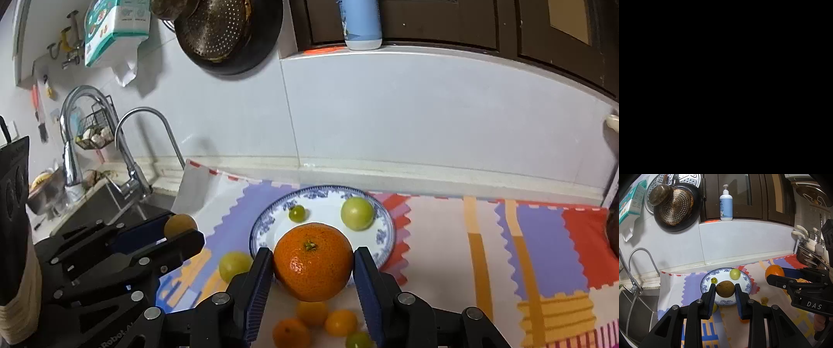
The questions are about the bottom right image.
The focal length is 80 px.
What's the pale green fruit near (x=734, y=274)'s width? Just about 5.0 cm.
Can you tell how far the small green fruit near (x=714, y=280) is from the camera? Looks like 34.5 cm.
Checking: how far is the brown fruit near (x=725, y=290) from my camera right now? I'd say 10.8 cm.
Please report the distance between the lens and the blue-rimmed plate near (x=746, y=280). It's roughly 35.3 cm from the lens.
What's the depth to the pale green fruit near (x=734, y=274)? Roughly 34.9 cm.
